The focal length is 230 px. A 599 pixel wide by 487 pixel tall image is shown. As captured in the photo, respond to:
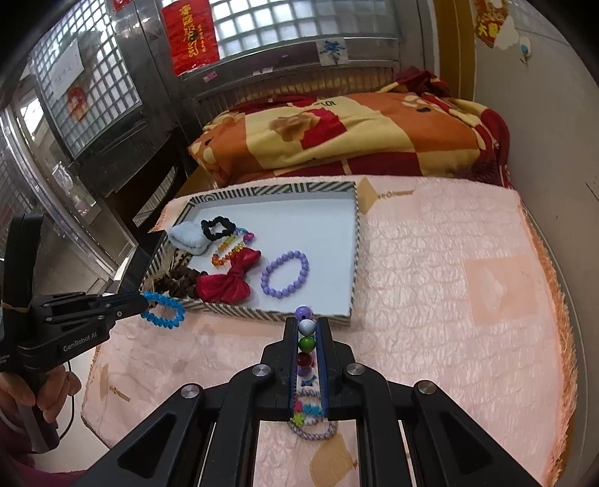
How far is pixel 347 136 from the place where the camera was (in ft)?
1.14

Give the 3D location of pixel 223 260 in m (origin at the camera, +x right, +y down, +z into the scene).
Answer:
(-0.118, -0.006, 0.332)

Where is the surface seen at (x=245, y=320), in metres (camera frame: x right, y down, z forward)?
(-0.072, 0.071, 0.283)

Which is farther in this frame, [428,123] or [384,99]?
[384,99]

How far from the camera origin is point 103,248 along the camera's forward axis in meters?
1.54

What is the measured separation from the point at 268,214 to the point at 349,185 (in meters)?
0.14

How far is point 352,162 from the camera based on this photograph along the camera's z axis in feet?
1.27

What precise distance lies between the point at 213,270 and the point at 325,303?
18.3 cm

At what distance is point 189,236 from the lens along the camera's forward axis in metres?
0.35

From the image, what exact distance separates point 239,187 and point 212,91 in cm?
42.1

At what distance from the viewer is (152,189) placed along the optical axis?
53.9 cm

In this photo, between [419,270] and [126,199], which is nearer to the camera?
[419,270]

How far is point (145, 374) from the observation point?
0.838 ft

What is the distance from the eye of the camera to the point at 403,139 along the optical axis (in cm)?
30.8

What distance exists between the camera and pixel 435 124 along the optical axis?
0.962 feet

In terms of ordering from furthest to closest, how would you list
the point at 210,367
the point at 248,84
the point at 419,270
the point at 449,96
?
the point at 248,84 > the point at 449,96 > the point at 419,270 > the point at 210,367

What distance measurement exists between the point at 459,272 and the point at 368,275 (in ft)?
0.43

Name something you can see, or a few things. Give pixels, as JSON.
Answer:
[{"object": "blue bracelet", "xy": [164, 310]}]
